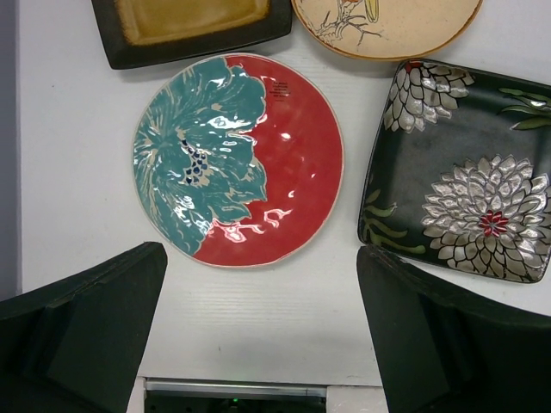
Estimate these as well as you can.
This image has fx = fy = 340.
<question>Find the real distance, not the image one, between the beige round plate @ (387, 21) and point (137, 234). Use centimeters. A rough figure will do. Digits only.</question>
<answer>35</answer>
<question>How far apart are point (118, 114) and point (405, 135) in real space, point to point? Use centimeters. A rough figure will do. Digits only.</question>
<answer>30</answer>
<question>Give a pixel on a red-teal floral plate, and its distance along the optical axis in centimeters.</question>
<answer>(241, 159), 35 centimetres</answer>
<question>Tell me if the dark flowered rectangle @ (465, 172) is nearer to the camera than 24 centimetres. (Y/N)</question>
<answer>N.</answer>
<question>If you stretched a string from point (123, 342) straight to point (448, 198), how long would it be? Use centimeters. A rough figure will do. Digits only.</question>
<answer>33</answer>
